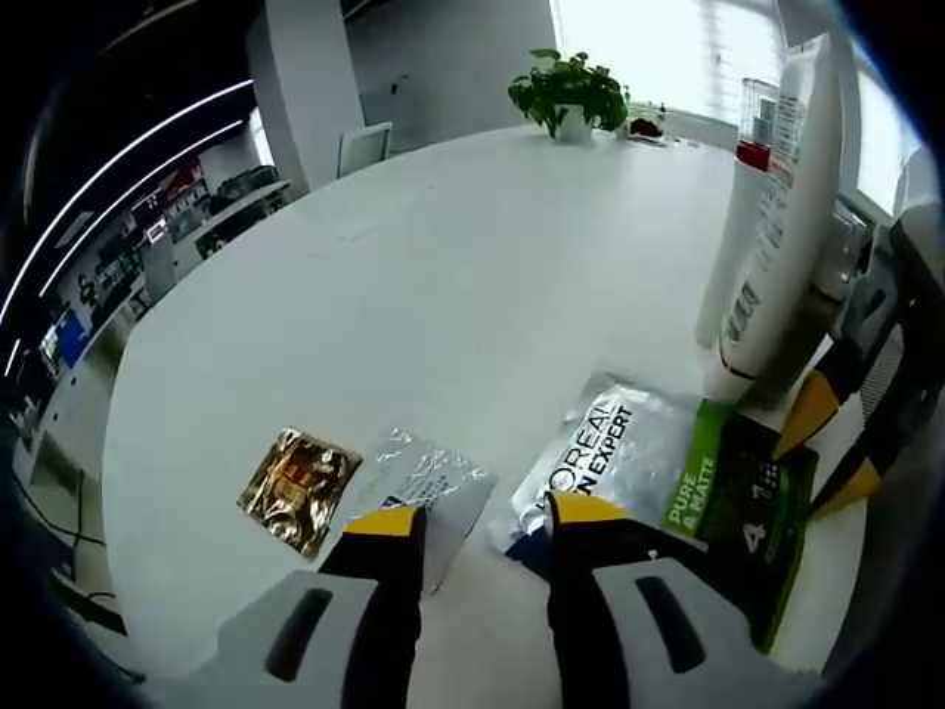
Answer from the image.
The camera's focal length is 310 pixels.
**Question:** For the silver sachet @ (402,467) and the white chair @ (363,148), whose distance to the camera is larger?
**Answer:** the white chair

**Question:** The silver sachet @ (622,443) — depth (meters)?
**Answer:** approximately 0.132 m

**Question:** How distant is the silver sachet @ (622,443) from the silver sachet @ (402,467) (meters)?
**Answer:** approximately 0.106 m

